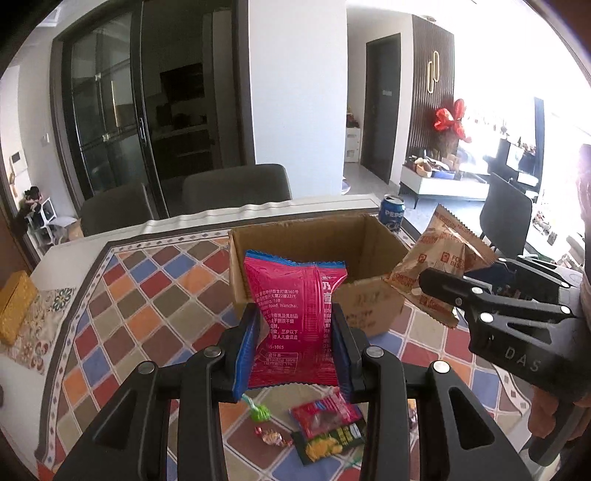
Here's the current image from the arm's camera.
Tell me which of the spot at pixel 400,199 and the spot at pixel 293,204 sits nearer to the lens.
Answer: the spot at pixel 400,199
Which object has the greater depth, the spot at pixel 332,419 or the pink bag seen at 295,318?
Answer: the spot at pixel 332,419
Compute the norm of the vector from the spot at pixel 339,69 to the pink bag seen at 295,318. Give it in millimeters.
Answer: around 1512 mm
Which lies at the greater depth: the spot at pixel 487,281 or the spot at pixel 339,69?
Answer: the spot at pixel 339,69
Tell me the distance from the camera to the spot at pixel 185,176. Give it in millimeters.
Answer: around 2983 mm
